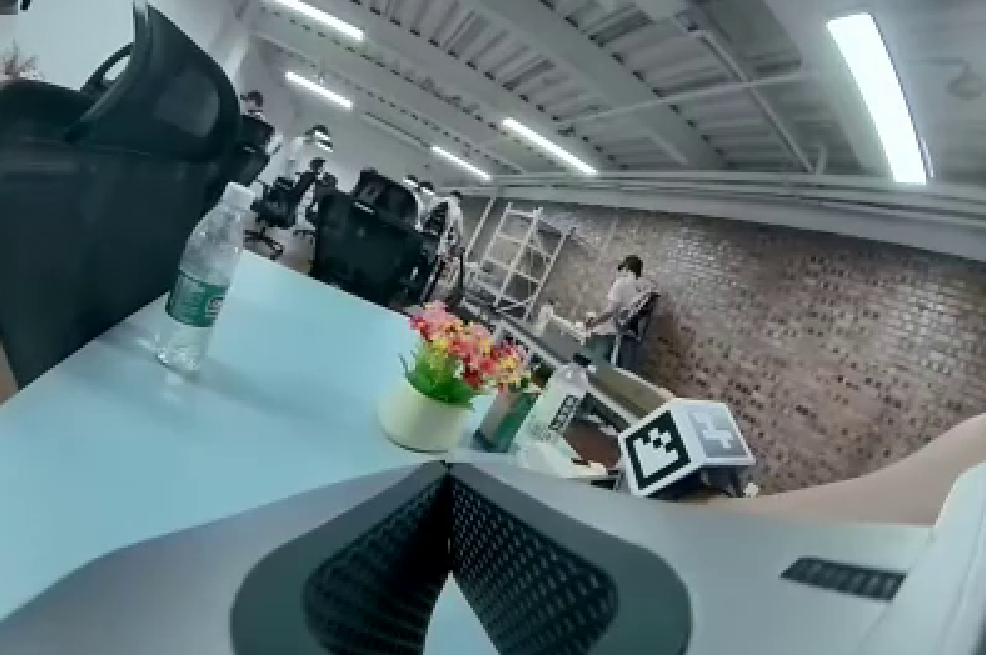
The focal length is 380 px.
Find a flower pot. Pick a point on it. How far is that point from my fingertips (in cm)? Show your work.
Where the fingertips would meet: pixel (481, 448), depth ≈ 11.0 cm
Flower pot: pixel (416, 421), depth ≈ 48.1 cm
Ahead = object depth − fingertip depth = 48.1 − 11.0 = 37.1 cm
Right of the fingertips ≈ -5.9 cm
Down from the fingertips ≈ 14.1 cm
Straight-line distance = √(ahead² + right² + down²) = √(37.1² + (-5.9)² + 14.1²) = 40.1 cm
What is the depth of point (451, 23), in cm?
331.3
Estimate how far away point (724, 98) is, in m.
2.474
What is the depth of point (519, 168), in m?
5.437
